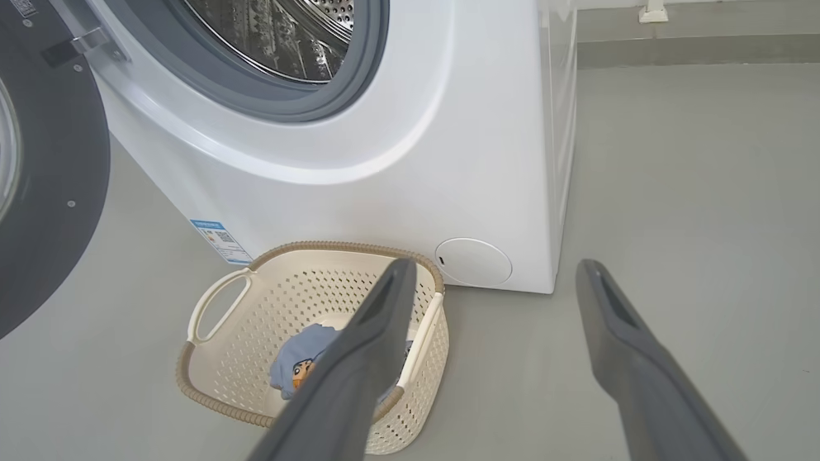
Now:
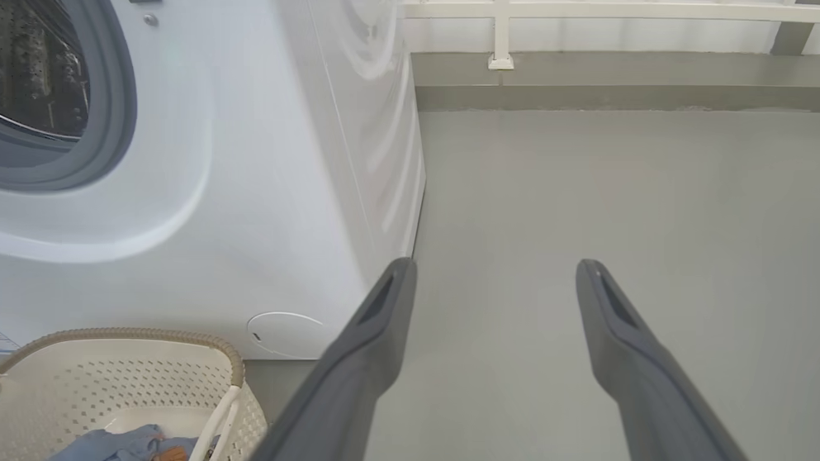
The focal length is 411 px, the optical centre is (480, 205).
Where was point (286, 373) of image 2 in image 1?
[461, 297]
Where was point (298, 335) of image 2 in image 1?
[480, 263]
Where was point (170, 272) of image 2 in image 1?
[386, 196]
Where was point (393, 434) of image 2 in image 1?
[562, 360]
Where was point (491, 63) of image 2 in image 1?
[643, 16]
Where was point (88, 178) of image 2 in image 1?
[333, 111]
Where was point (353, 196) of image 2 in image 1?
[552, 131]
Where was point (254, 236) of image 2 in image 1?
[464, 165]
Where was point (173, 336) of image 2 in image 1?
[384, 251]
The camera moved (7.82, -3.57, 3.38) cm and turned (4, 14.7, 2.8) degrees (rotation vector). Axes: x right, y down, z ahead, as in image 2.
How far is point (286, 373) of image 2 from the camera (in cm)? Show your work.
Same point in image 1: (461, 297)
Lens distortion: small
Corrected for the turn = (461, 297) rotated by (-4, -14.7, -2.8) degrees = (356, 336)
Disparity in x = 356 − 286 = 70 px
Pixels from centre = 356 − 480 = -124 px
Depth = (focal length × move right − pixels from centre × move ahead) / disparity = (411 × 7.82 − (-124) × 3.38) / 70 = (3214.02 − (-419.12)) / 70 = 3633.14 / 70 = 51.9 cm
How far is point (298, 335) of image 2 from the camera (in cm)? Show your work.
Same point in image 1: (480, 263)
Lens distortion: small
Corrected for the turn = (480, 263) rotated by (-4, -14.7, -2.8) degrees = (375, 298)
Disparity in x = 375 − 298 = 77 px
Pixels from centre = 375 − 480 = -105 px
Depth = (focal length × move right − pixels from centre × move ahead) / disparity = (411 × 7.82 − (-105) × 3.38) / 77 = (3214.02 − (-354.9)) / 77 = 3568.92 / 77 = 46.3 cm
